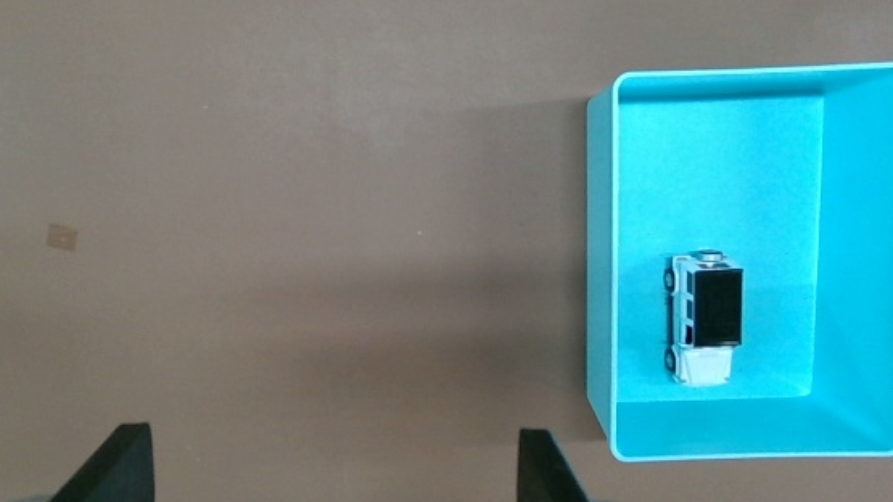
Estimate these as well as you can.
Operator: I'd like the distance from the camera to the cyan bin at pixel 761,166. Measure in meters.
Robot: 0.588 m
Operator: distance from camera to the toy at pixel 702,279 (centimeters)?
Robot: 54.7 cm
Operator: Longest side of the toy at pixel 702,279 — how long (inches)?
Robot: 5.0 in
